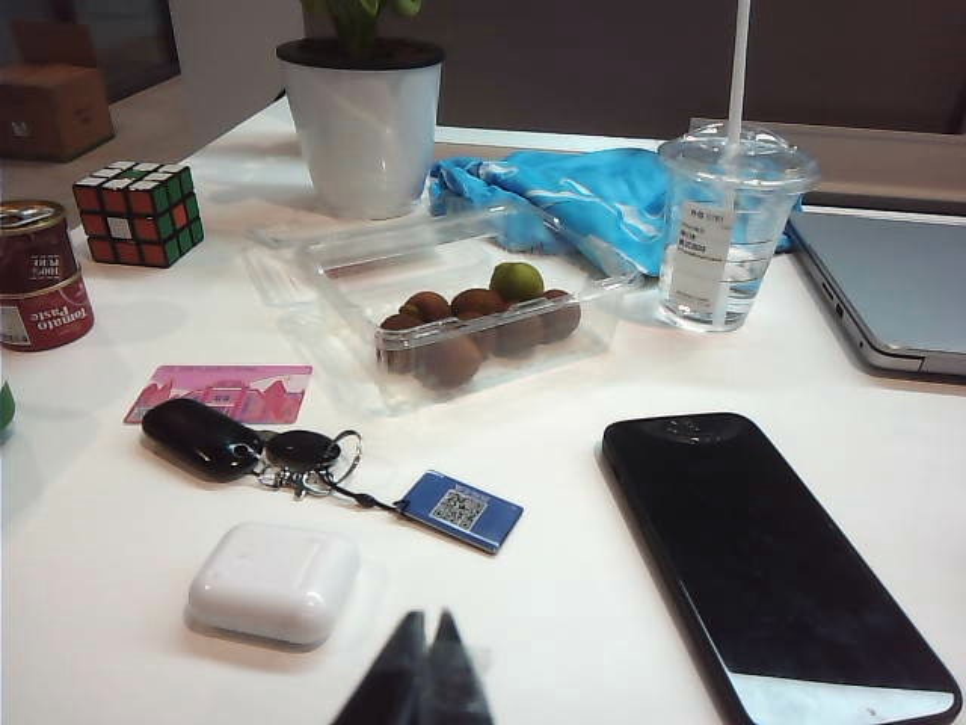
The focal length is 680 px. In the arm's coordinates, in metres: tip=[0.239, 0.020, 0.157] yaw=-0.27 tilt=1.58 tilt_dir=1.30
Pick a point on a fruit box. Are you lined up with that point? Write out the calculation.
Fruit box: pixel (476, 320)
Going straight down, the gripper lands: below the picture
Gap right in the picture ≈ -0.001 m
Gap up in the picture ≈ 0.240 m
Picture right, in the arm's axes = (cos(yaw), sin(yaw)) = (cos(-0.27), sin(-0.27)) = (0.964, -0.267)
Picture up, in the arm's axes = (-sin(yaw), cos(yaw)) = (0.267, 0.964)
Move = gap right × picture right + gap up × picture up = -0.001 × (0.964, -0.267) + 0.240 × (0.267, 0.964) = (0.063, 0.232) m
Goal = tip + move = (0.239, 0.020) + (0.063, 0.232) = (0.302, 0.252) m
Distance to move = √(0.063² + 0.232²) = 0.240 m
Lined up (within 0.02 m)? 0.240 ≥ 0.02, so no
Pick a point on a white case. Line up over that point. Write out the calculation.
White case: pixel (273, 580)
Going straight down, the gripper lands: below the picture
Gap right in the picture ≈ -0.067 m
Gap up in the picture ≈ 0.109 m
Picture right, in the arm's axes = (cos(yaw), sin(yaw)) = (cos(-0.27), sin(-0.27)) = (0.964, -0.267)
Picture up, in the arm's axes = (-sin(yaw), cos(yaw)) = (0.267, 0.964)
Move = gap right × picture right + gap up × picture up = -0.067 × (0.964, -0.267) + 0.109 × (0.267, 0.964) = (-0.035, 0.123) m
Goal = tip + move = (0.239, 0.020) + (-0.035, 0.123) = (0.204, 0.143) m
Distance to move = √((-0.035)² + 0.123²) = 0.128 m
Lined up before moving (within 0.02 m)? 0.128 ≥ 0.02, so no
